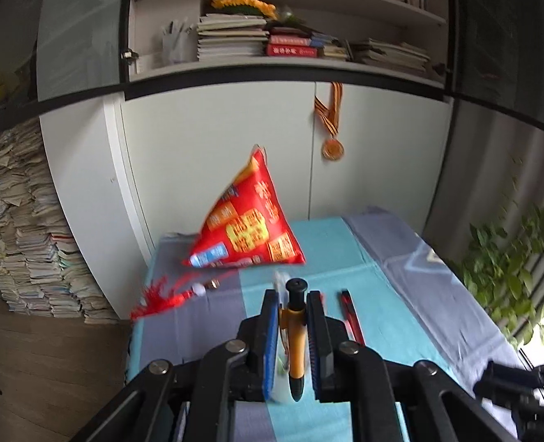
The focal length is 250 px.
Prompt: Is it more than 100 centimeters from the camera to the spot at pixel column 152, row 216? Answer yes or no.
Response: No

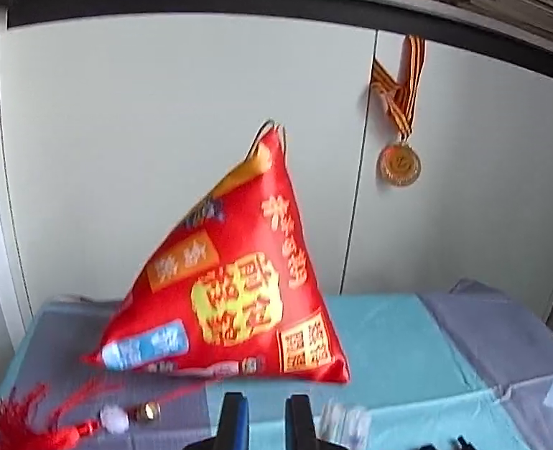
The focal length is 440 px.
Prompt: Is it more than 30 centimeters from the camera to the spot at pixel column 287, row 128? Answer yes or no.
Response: Yes

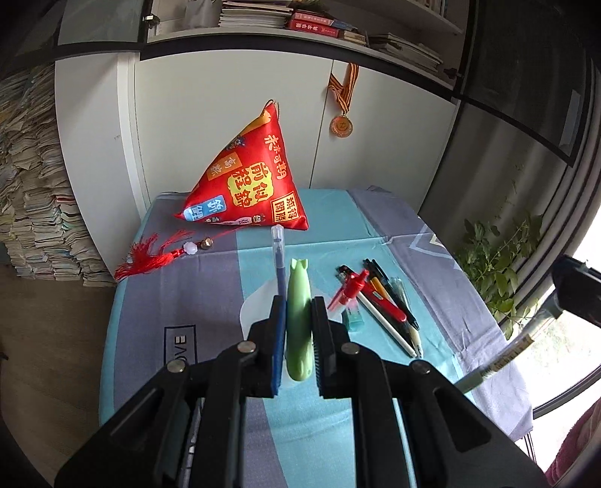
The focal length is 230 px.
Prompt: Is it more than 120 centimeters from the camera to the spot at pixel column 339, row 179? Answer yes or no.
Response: No

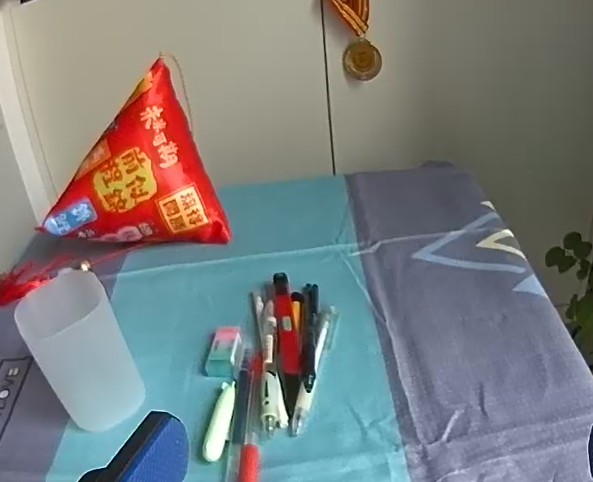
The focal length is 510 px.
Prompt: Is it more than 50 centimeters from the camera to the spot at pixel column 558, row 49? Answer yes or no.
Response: Yes

